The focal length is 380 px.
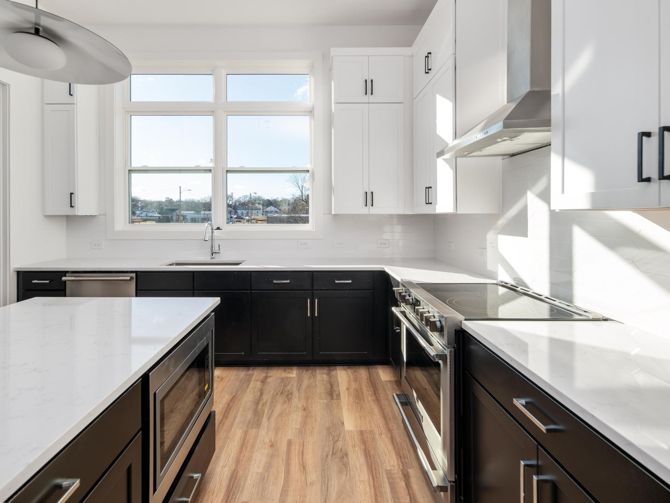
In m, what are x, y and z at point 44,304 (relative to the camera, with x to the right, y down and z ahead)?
(-1.26, 0.23, 1.63)

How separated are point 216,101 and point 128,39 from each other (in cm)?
100

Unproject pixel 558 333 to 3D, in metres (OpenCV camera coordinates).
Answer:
(0.78, 0.29, 1.36)

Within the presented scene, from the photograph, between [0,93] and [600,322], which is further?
[0,93]

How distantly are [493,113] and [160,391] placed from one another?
6.31ft

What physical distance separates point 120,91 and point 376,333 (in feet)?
11.1

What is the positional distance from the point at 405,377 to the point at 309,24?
10.9 ft

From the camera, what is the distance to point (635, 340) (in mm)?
1297

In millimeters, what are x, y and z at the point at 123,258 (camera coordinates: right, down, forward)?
(-2061, 67, 3673)

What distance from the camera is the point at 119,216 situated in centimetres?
378

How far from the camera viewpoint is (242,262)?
3509mm

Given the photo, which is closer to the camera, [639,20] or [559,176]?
[639,20]

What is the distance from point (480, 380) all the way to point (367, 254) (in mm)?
2426

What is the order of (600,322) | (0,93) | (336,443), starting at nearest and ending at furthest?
(600,322) → (336,443) → (0,93)

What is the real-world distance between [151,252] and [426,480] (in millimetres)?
3159

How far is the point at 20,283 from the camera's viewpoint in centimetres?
312

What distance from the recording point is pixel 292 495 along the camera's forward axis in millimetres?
1733

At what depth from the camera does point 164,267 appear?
311cm

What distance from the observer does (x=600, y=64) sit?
1126 mm

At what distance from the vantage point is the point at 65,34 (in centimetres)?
122

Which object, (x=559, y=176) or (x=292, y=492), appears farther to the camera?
(x=292, y=492)

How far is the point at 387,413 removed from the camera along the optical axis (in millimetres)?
2469

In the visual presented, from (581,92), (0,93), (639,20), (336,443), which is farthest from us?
(0,93)
